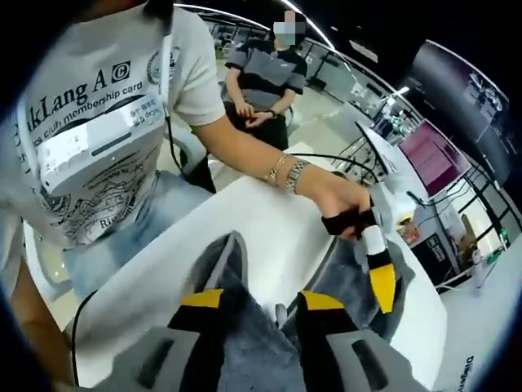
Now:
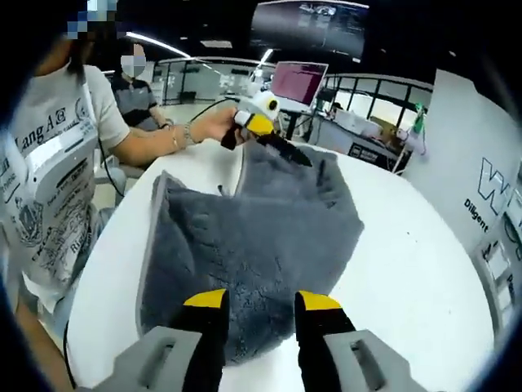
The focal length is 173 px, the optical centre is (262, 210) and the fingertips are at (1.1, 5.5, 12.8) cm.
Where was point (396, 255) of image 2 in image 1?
out of view
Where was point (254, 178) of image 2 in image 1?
[329, 280]
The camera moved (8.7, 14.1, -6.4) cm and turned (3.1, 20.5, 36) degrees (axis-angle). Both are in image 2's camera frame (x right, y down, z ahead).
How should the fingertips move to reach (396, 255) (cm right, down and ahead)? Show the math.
In image 1: out of view, so can't triangulate
Depth by eye ≈ 24.3 cm
Right of the camera ≈ 25.2 cm
Down from the camera ≈ 8.3 cm
Offset = (right, down, depth) - fingertips = (25.2, 8.3, 24.3) - (1.1, 5.5, 12.8) = (24.1, 2.8, 11.5) cm
Between the fingers? no
